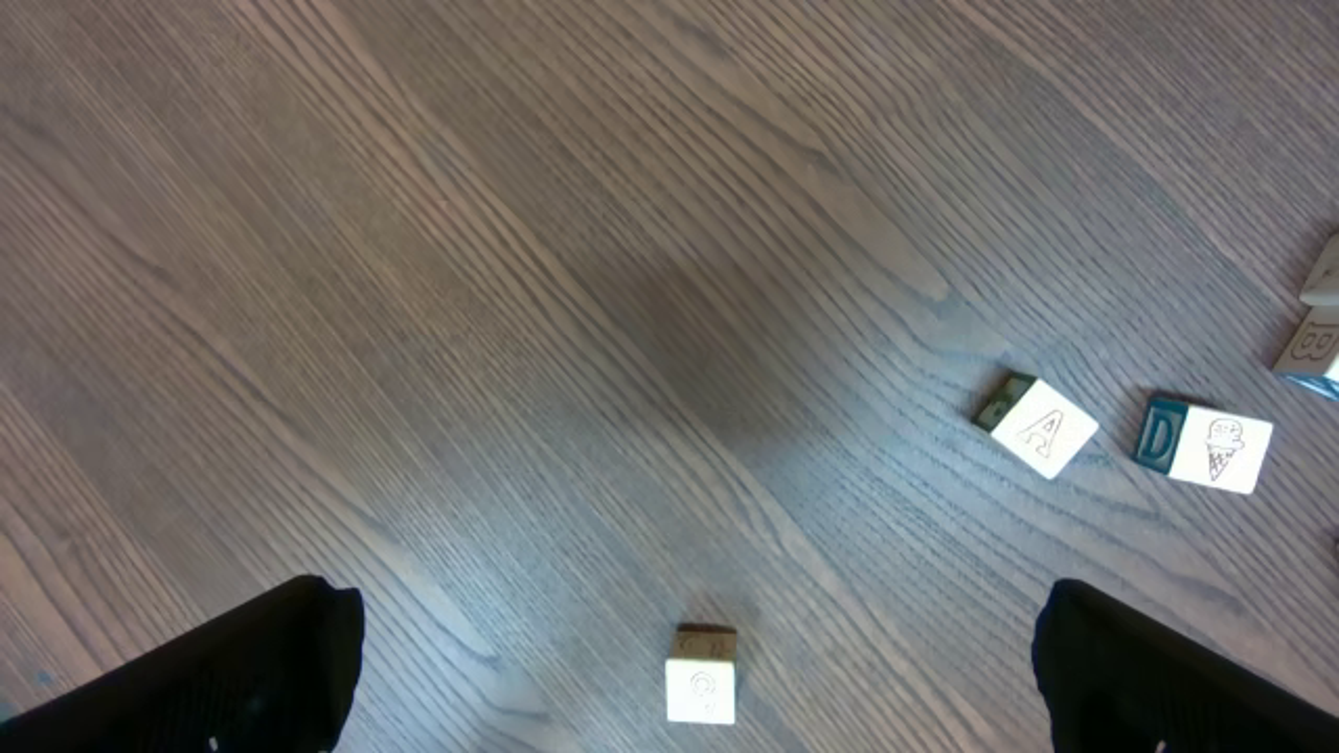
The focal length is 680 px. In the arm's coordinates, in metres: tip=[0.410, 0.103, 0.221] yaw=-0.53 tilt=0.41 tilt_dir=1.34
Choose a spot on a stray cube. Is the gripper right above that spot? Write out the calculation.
Stray cube: at (699, 666)
Where the gripper would land: (731, 420)
Error right in the picture ~ -0.012 m
Error up in the picture ~ -0.108 m
Picture right, in the arm's axes = (cos(yaw), sin(yaw)) = (cos(-0.53), sin(-0.53)) = (0.863, -0.506)
Picture up, in the arm's axes = (-sin(yaw), cos(yaw)) = (0.506, 0.863)
Move = error right * picture right + error up * picture up = -0.012 * (0.863, -0.506) + (-0.108) * (0.506, 0.863) = (-0.065, -0.087) m
Target = tip + move = (0.410, 0.103) + (-0.065, -0.087) = (0.345, 0.016) m
Length of the move = sqrt((-0.065)**2 + (-0.087)**2) = 0.109 m
Lined up (within 0.02 m)? 0.109 >= 0.02, so no
